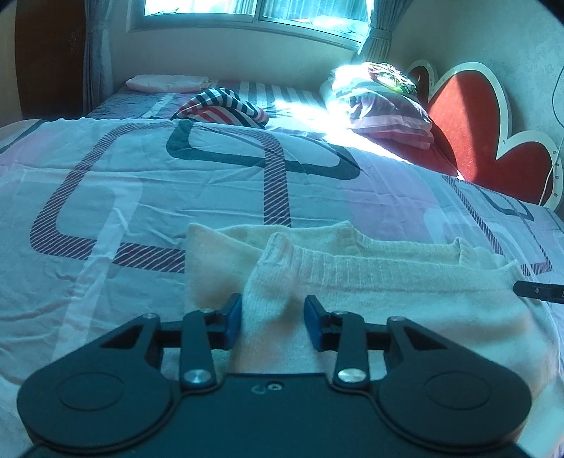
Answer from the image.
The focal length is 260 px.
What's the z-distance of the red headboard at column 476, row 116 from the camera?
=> 940 millimeters
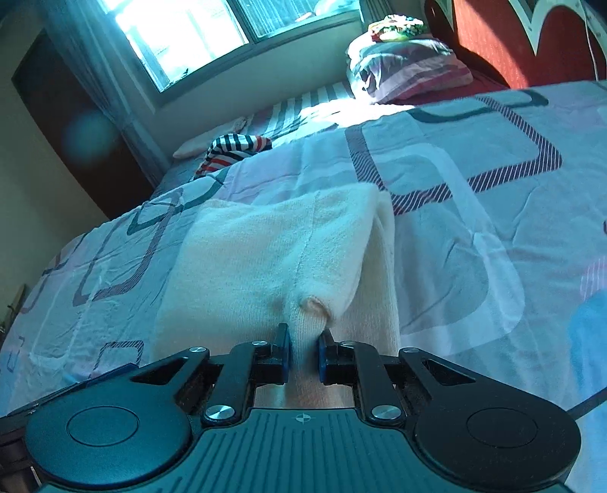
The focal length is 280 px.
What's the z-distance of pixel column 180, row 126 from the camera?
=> 1805 millimeters
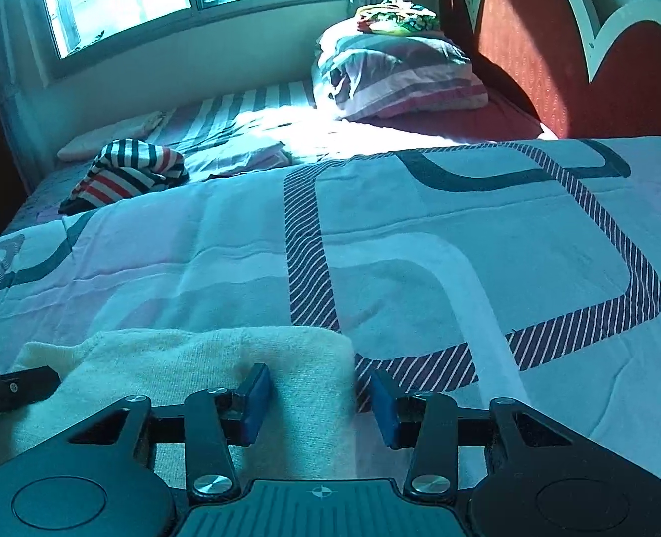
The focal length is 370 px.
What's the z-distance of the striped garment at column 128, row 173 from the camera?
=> 723 millimeters
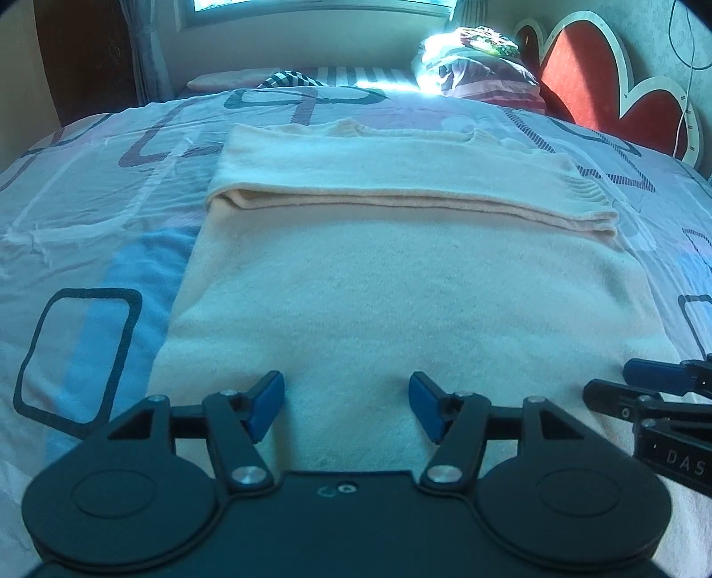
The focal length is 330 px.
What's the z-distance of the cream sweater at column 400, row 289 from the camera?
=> 196 millimeters
